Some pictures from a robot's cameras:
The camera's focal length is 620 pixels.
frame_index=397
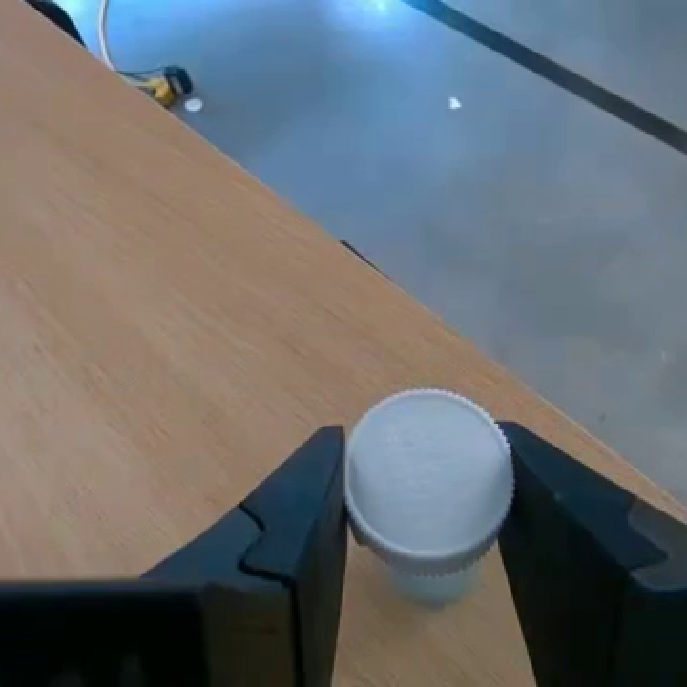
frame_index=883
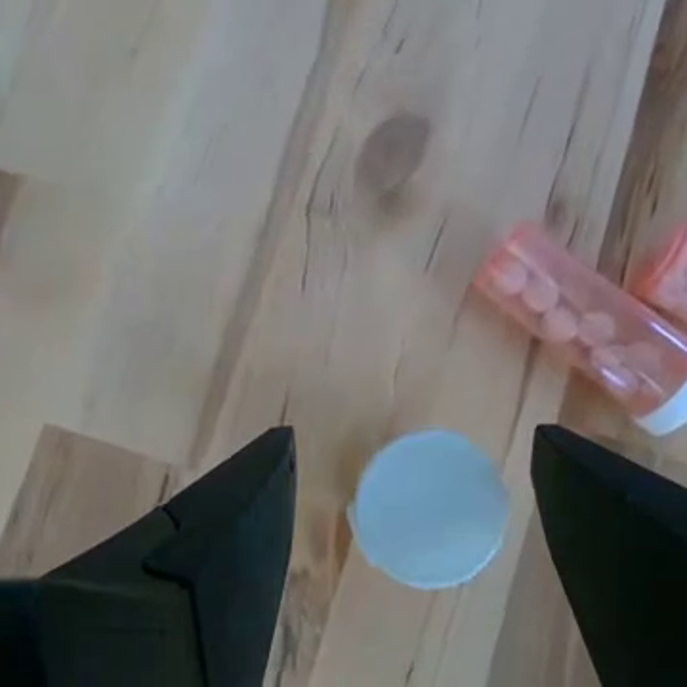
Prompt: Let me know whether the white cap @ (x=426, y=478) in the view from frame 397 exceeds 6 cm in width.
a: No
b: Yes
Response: a

